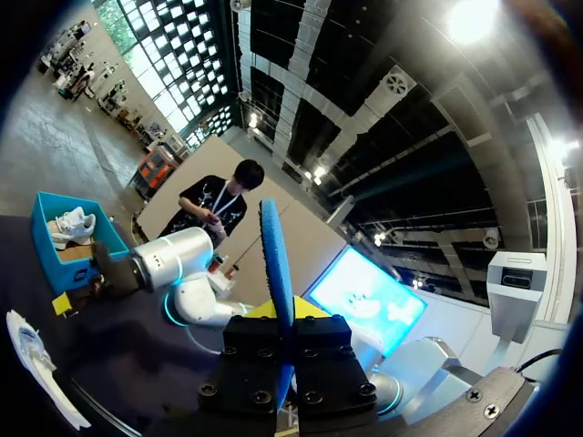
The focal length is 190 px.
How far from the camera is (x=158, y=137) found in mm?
6223

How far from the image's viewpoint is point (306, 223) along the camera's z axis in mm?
2155

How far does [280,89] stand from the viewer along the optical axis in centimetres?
526.2

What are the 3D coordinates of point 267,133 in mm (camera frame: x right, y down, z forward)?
(-1020, -4069, 8023)

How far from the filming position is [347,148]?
5422mm

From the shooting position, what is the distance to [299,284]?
2.006 m

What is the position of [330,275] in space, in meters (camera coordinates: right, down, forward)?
(0.398, 0.516, 1.832)

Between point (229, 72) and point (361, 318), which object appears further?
point (229, 72)

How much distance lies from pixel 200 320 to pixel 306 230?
6.112ft

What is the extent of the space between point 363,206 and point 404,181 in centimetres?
271.3

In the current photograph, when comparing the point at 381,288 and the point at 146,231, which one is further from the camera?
the point at 146,231

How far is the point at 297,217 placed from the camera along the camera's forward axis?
2.176m

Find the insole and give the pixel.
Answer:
(276, 263)

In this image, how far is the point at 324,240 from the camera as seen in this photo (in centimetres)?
210.2

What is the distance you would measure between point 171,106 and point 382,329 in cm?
929.6

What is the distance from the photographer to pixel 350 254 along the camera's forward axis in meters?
1.846

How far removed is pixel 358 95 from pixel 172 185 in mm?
4350

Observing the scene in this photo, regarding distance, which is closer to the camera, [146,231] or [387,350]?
[387,350]
